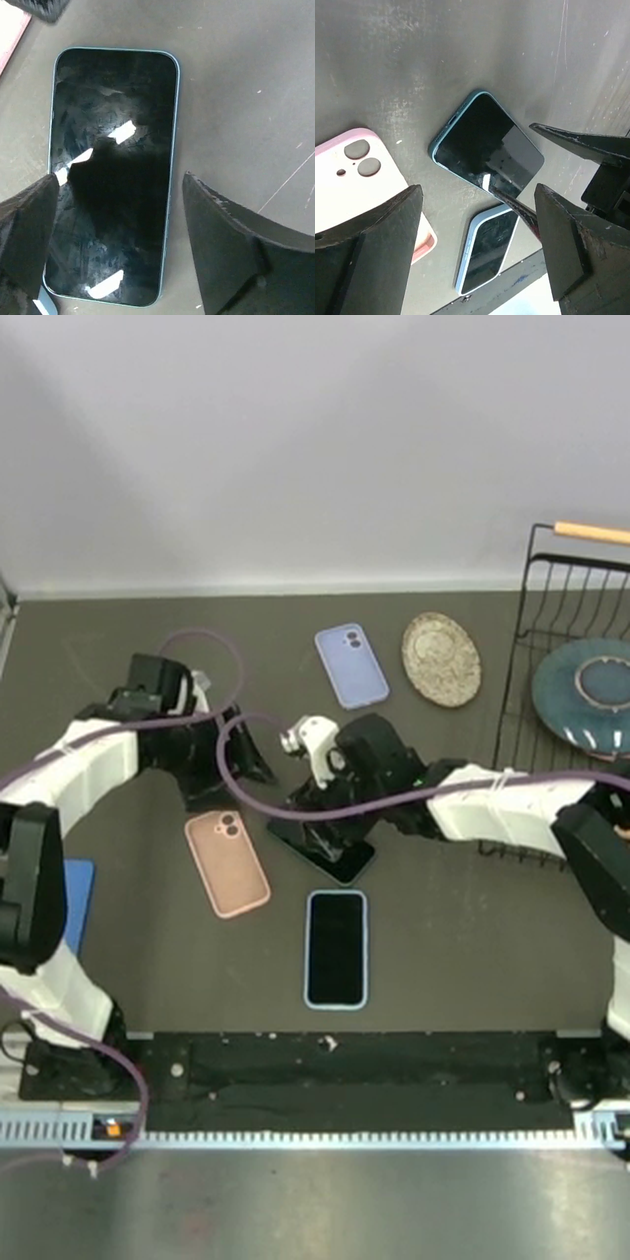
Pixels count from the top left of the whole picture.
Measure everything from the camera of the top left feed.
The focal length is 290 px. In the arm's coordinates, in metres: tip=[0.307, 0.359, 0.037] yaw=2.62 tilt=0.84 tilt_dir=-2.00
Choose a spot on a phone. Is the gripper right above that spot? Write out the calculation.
Phone: pixel (113, 110)
Where the gripper would land: (123, 176)
Offset right in the picture ≈ -0.005 m
Offset up in the picture ≈ 0.037 m
Picture right, in the arm's axes = (cos(yaw), sin(yaw)) = (cos(2.62), sin(2.62)) = (-0.867, 0.498)
Picture up, in the arm's axes = (-sin(yaw), cos(yaw)) = (-0.498, -0.867)
Move = offset right * picture right + offset up * picture up = -0.005 * (-0.867, 0.498) + 0.037 * (-0.498, -0.867) = (-0.014, -0.035) m
New position = tip + move = (0.307, 0.359) + (-0.014, -0.035) = (0.293, 0.324) m
Length of the move = sqrt((-0.014)^2 + (-0.035)^2) = 0.038 m
Lined up (within 0.02 m)? 0.038 >= 0.02, so no
